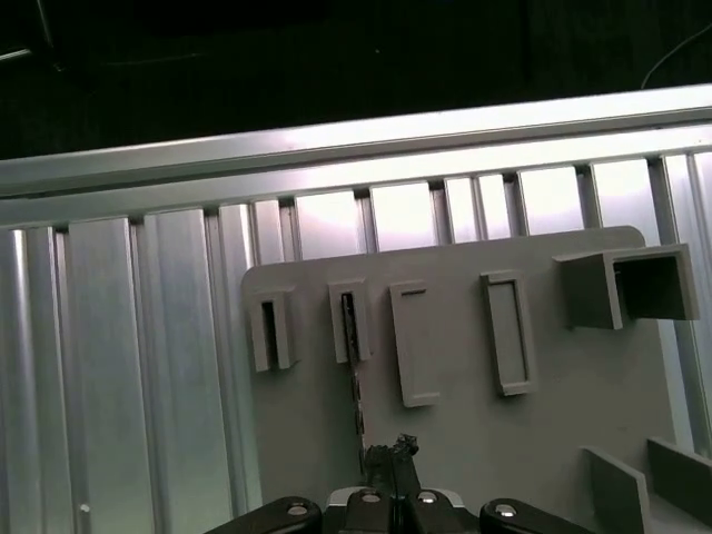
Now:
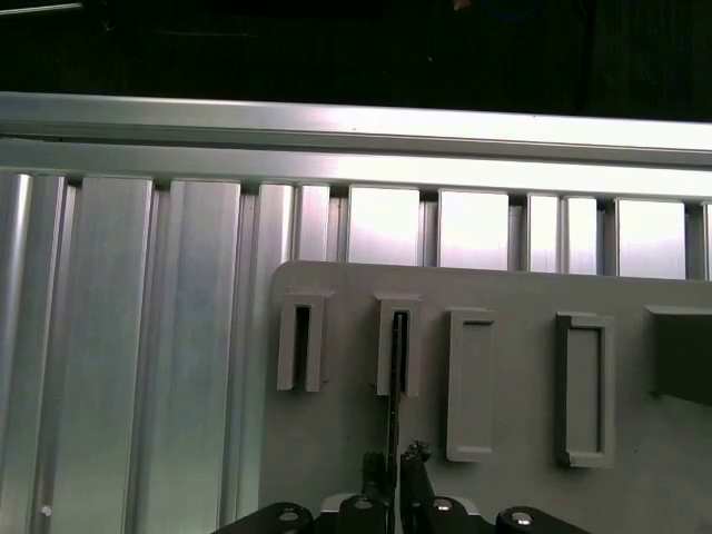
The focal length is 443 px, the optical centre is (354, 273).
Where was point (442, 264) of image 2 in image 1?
[380, 249]
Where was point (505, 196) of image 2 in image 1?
[426, 183]
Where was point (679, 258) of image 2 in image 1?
[576, 212]
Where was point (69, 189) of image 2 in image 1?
[58, 236]
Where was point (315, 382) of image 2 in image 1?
[285, 360]
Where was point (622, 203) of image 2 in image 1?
[523, 174]
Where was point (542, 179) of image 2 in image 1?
[454, 165]
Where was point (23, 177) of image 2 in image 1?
[17, 232]
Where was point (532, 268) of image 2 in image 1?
[456, 240]
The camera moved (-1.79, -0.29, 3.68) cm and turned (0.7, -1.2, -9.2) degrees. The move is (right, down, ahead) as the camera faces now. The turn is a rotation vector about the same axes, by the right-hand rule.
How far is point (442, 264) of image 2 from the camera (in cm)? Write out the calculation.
Same point in image 1: (380, 249)
Lens distortion: small
Corrected for the turn = (380, 249) rotated by (-0.7, 1.2, 9.2) degrees = (392, 260)
Shift in x = 392 - 442 = -50 px
Pixels from centre = 392 - 354 = 38 px
Depth = (focal length * move right - pixels from centre * move ahead) / shift = (443 * (-1.79) - 38 * 3.68) / (-50) = (-792.97 - 139.84) / (-50) = -932.81 / (-50) = 18.7 cm
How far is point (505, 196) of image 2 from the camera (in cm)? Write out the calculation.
Same point in image 1: (426, 183)
Lens distortion: small
Corrected for the turn = (426, 183) rotated by (-0.7, 1.2, 9.2) degrees = (448, 202)
Shift in x = 448 - 505 = -57 px
Pixels from centre = 448 - 354 = 94 px
Depth = (focal length * move right - pixels from centre * move ahead) / shift = (443 * (-1.79) - 94 * 3.68) / (-57) = (-792.97 - 345.92) / (-57) = -1138.89 / (-57) = 20.0 cm
